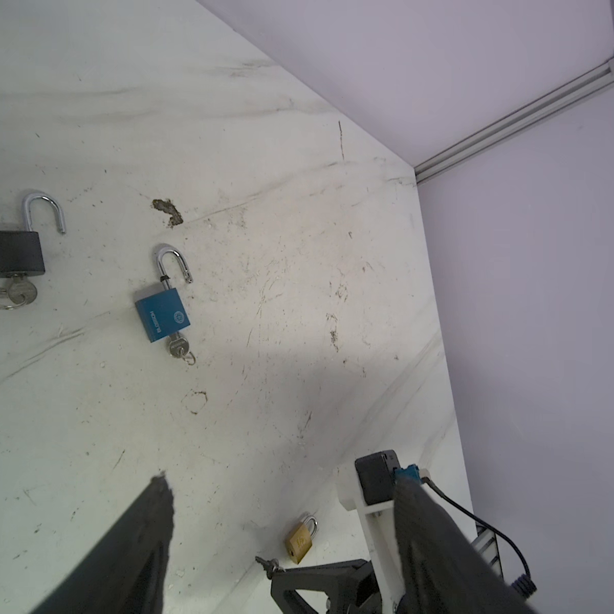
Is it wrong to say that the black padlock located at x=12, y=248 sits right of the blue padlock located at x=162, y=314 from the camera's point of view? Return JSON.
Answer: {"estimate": "yes"}
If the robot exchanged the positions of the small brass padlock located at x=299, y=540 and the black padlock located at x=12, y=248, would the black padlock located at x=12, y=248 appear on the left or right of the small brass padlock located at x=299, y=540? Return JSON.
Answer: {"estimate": "right"}
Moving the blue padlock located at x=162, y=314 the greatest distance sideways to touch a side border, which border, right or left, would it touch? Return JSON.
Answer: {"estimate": "right"}
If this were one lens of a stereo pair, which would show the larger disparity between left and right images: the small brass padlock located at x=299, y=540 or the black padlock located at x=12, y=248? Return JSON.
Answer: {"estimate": "the black padlock"}
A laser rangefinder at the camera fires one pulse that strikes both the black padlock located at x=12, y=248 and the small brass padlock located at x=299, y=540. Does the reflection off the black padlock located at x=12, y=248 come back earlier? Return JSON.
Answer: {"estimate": "yes"}
